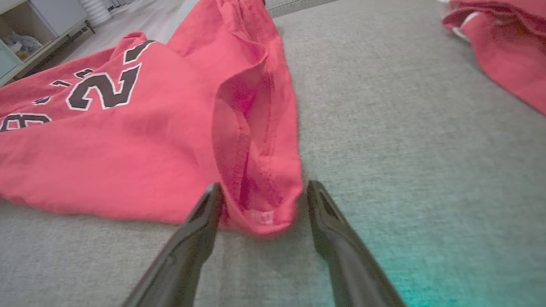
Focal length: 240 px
Question: Looking at this photo, what's the depth of the spot at pixel [87, 13]? Tell me briefly.
Answer: 90.3in or so.

Question: Looking at this photo, what's the depth of the spot at pixel [330, 21]? Tell me briefly.
Answer: 8.7in or so.

Question: Looking at this photo, what's the depth of the spot at pixel [303, 300]? Tell me briefly.
Answer: 3.1in or so.

Question: Looking at this photo, what's the depth of the spot at pixel [59, 73]? Tell me briefly.
Answer: 10.4in or so.

